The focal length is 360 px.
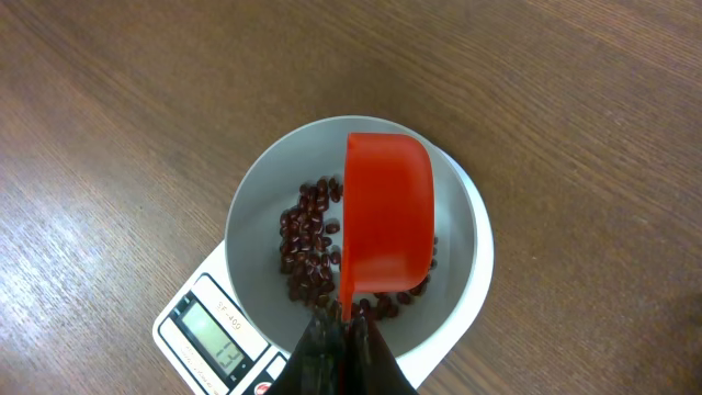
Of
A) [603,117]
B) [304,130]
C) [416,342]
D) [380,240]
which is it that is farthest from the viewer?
[603,117]

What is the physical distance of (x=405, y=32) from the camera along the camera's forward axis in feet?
0.948

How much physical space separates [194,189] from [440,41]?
0.748 feet

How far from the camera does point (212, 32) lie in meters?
0.319

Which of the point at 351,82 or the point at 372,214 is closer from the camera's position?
the point at 372,214

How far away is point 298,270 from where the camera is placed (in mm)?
199

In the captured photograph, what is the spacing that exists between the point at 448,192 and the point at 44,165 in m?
0.345

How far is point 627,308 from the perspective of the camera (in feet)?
0.709

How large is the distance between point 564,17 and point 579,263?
188mm

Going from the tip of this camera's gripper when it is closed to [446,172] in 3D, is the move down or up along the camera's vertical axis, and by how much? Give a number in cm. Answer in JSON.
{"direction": "up", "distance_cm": 4.6}

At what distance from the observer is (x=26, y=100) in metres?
0.332

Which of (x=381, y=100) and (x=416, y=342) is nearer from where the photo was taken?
(x=416, y=342)

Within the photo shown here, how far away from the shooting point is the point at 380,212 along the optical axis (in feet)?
0.323

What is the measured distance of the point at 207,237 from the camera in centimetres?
26.9

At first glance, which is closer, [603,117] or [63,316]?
[603,117]

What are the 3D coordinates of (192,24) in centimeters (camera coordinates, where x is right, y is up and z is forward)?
(-14.3, 15.8, 32.5)

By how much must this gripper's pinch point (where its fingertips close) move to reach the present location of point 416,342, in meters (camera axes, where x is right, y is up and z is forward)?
(0.030, -0.029, 0.059)

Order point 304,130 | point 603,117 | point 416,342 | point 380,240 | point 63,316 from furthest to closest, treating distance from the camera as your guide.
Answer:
1. point 63,316
2. point 603,117
3. point 304,130
4. point 416,342
5. point 380,240

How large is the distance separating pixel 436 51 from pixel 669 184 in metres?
0.184

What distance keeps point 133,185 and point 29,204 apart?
99 mm

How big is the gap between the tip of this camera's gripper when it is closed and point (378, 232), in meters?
0.027

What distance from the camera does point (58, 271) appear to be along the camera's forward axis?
0.282m

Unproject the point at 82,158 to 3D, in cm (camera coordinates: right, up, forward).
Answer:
(-23.0, 3.3, 30.6)

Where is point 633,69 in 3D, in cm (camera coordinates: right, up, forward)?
(20.5, 9.1, 25.3)

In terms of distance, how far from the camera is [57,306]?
27.4cm

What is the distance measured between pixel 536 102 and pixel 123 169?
33.1cm

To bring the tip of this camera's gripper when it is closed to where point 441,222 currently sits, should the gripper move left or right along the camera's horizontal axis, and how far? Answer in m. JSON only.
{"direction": "right", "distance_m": 0.050}
